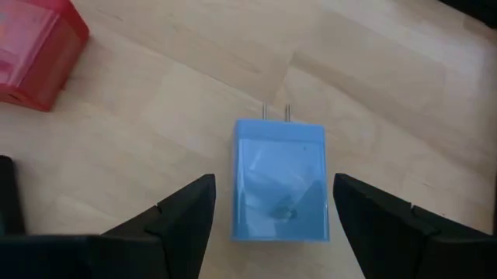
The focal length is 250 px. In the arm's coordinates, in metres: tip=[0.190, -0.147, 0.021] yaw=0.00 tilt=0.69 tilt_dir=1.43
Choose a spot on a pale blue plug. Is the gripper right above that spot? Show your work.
Pale blue plug: pixel (279, 180)
Spot straight below the gripper: (271, 184)
Gap right in the picture ≈ 0.004 m
Gap up in the picture ≈ 0.002 m
Picture right, in the arm's axes = (cos(yaw), sin(yaw)) = (cos(0.00), sin(0.00)) = (1.000, 0.000)
Picture up, in the arm's axes = (-sin(yaw), cos(yaw)) = (0.000, 1.000)
Move = gap right * picture right + gap up * picture up = 0.004 * (1.000, 0.000) + 0.002 * (0.000, 1.000) = (0.004, 0.002) m
Target = tip + move = (0.190, -0.147) + (0.004, 0.002) = (0.194, -0.145) m
Distance to move = sqrt(0.004^2 + 0.002^2) = 0.004 m
Lined up (within 0.02 m)? 0.004 < 0.02, so yes
